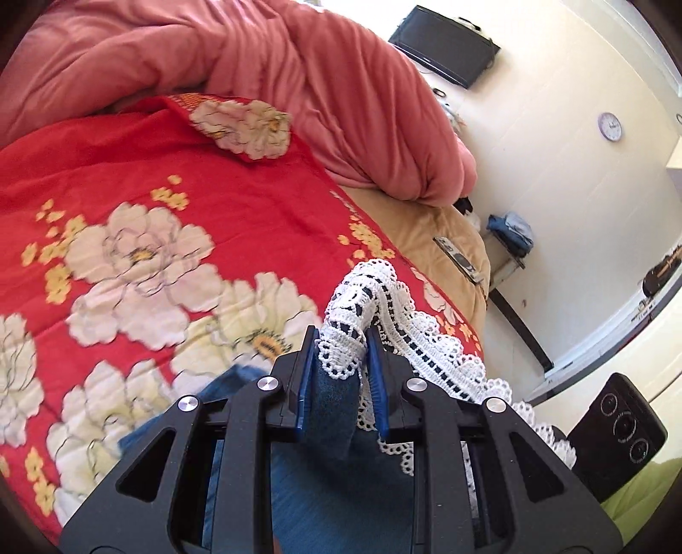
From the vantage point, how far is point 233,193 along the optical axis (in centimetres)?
31.2

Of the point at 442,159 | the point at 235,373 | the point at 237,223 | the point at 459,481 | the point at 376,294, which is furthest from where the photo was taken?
the point at 442,159

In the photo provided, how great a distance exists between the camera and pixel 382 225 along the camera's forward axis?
495 mm

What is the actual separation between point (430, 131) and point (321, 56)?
0.846 feet

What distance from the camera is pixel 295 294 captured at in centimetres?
26.9

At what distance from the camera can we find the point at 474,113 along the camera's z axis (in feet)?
4.887

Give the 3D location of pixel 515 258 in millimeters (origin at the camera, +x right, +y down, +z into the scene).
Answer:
(1193, -93, 1496)

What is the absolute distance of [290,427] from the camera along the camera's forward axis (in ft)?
0.200

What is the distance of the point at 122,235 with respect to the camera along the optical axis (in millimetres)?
188

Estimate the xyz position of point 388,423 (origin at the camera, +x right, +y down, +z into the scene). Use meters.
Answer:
(0.013, 0.042, 0.063)

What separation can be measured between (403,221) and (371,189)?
108 millimetres

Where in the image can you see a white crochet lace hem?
[339, 356]

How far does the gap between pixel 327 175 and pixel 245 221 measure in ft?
0.748

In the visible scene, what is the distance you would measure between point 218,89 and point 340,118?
24.2cm

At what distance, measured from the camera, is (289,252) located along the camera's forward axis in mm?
303

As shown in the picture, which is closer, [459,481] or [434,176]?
[459,481]

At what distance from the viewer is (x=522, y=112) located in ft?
4.190

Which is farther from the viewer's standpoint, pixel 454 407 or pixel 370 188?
pixel 370 188
